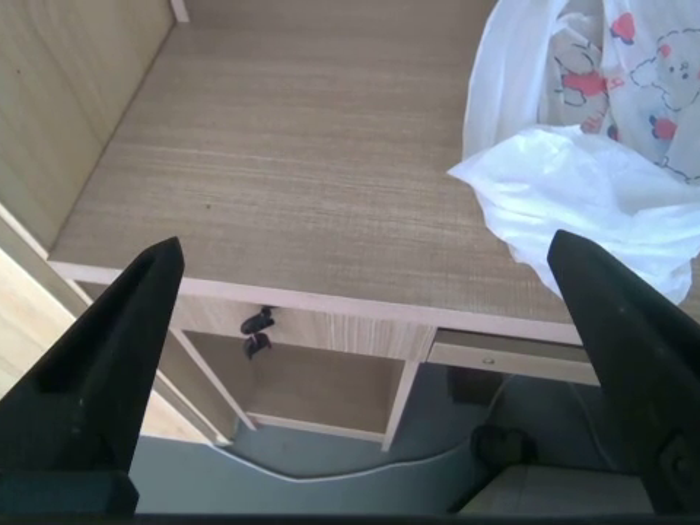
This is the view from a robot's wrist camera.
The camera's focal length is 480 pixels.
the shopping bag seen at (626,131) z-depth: 398 mm.
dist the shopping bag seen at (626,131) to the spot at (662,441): 377 mm.
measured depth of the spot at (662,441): 88 mm.
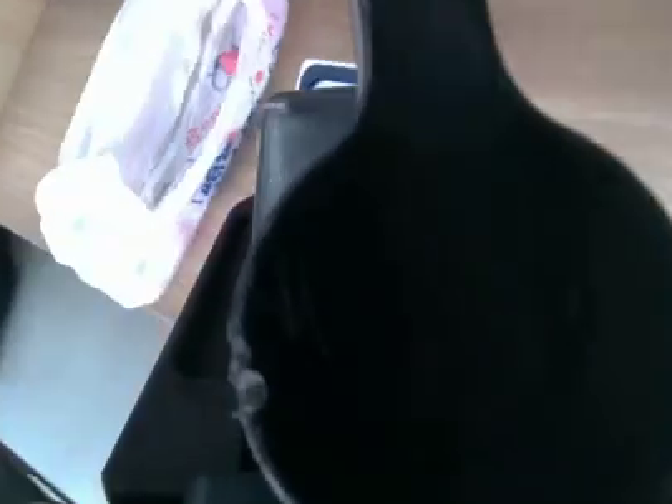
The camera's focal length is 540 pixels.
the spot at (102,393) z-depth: 1478 mm.
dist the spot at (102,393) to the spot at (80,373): 116 mm.
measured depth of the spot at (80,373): 1537 mm.
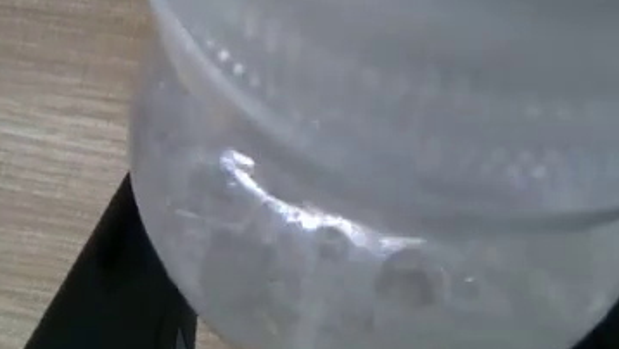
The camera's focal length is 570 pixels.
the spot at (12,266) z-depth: 201 mm.
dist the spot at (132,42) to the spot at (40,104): 44 mm.
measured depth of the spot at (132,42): 228 mm.
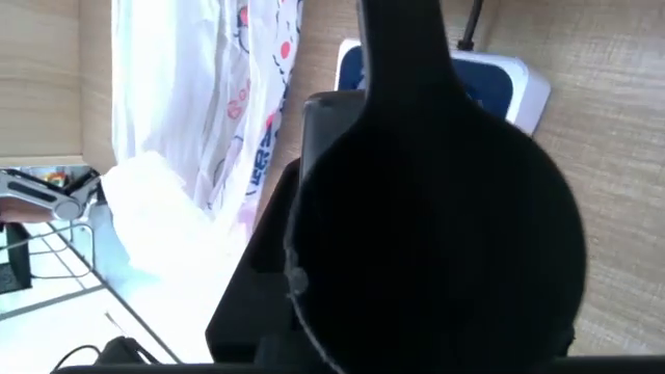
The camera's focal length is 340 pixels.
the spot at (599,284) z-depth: 165 mm.
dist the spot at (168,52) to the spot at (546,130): 306 mm.
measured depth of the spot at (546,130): 176 mm.
